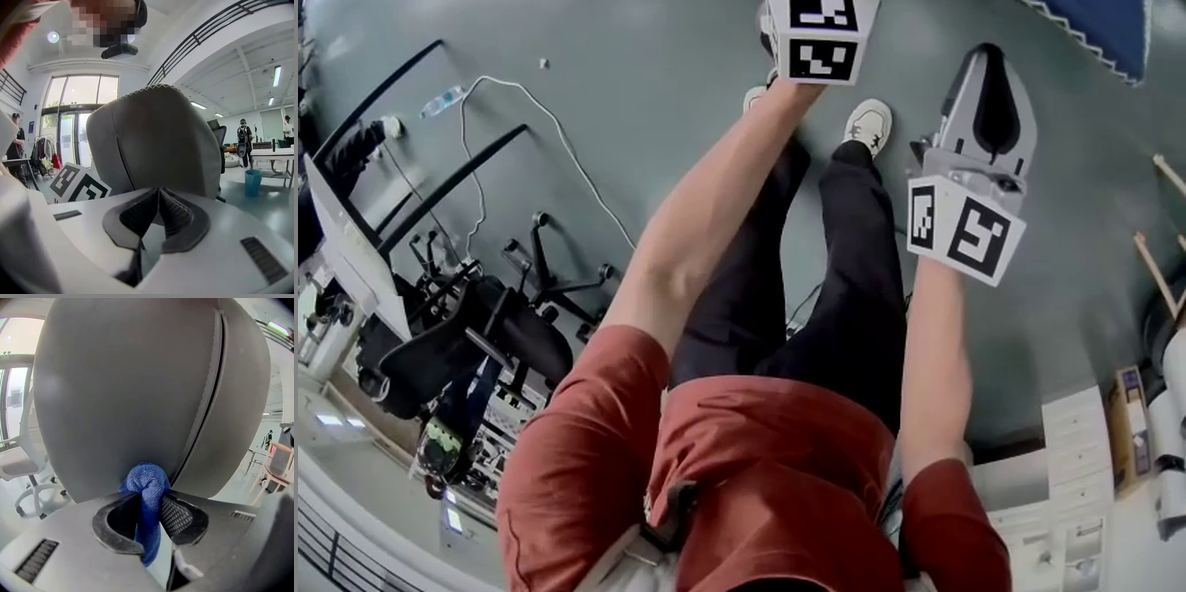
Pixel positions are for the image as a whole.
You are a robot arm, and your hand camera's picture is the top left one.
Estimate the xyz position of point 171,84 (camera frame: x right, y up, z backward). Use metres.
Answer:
(0.651, 1.831, -2.109)

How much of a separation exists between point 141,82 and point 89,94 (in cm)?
269.5

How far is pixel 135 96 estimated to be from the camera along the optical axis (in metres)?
0.15

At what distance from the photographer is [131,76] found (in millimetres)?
3841

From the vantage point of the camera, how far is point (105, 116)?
0.20m

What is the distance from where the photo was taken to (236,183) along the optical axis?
899 millimetres

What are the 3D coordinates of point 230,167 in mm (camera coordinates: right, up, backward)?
(2990, -799, -2244)

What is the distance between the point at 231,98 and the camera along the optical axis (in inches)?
101.80

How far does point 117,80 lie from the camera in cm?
386.0

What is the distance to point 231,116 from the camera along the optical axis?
4.26m

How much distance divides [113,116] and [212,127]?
147.5 centimetres

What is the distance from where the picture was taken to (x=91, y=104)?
3.42 meters

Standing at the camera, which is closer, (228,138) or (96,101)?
(96,101)

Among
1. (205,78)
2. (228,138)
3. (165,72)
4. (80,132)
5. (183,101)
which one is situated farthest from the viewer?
(228,138)

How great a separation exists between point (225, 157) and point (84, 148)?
19.470ft

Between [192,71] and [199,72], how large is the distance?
1.764 ft

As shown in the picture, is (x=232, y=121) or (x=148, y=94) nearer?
(x=148, y=94)
